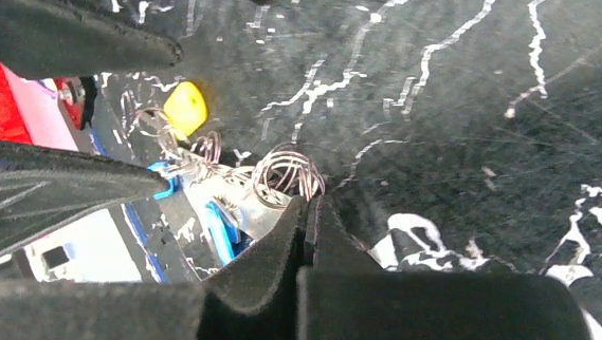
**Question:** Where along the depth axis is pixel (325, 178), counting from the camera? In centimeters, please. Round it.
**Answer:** Around 17 cm.

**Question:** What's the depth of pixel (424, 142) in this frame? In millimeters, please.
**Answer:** Roughly 132 mm.

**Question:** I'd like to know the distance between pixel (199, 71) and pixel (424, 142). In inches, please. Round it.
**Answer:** That's roughly 5 in.

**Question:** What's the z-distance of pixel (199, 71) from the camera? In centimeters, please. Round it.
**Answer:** I'd estimate 22 cm.

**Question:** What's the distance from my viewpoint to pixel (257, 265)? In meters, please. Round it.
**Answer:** It's about 0.09 m away.

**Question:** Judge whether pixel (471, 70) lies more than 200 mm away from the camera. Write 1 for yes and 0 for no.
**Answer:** 0

